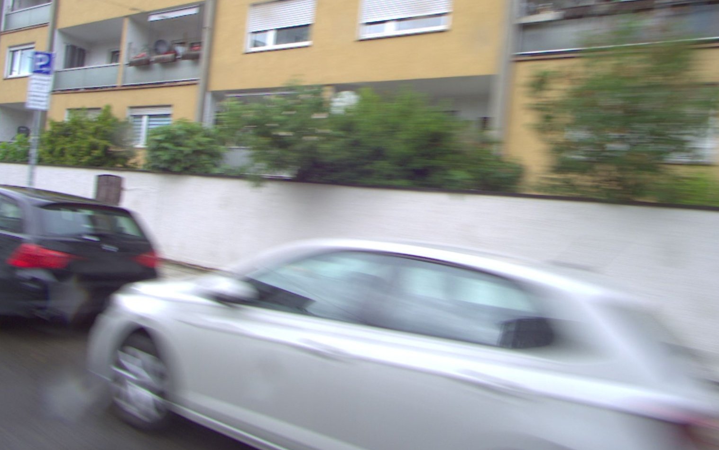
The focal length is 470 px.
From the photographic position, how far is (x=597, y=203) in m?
6.18

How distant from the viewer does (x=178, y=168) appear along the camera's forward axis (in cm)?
1012

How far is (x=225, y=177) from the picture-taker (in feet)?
31.2

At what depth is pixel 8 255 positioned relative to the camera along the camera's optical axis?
14.1 ft

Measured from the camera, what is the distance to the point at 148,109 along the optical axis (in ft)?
52.5

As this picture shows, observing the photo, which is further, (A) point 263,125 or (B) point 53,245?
(A) point 263,125

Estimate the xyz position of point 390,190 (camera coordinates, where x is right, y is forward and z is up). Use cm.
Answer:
(51, 767, 54)

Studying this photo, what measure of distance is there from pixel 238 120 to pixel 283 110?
2.44 feet

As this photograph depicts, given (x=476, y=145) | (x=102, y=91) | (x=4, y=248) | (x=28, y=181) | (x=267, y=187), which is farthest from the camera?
(x=102, y=91)

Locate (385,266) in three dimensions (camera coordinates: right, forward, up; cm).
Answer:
(14, 250, -22)

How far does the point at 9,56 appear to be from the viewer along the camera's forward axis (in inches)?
827

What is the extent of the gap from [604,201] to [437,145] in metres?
2.65

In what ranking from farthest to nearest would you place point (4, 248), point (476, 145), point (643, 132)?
point (476, 145), point (643, 132), point (4, 248)

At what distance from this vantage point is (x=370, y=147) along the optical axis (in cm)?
786

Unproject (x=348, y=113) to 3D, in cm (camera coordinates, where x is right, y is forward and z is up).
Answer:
(-21, 893, 204)

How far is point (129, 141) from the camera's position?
13.5 meters

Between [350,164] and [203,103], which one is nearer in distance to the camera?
[350,164]

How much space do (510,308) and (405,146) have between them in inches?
183

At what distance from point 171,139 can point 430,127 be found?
583 centimetres

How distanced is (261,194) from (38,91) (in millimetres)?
4516

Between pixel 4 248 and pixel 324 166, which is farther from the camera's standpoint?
pixel 324 166

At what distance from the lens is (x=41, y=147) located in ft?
43.0

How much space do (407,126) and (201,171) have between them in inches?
182
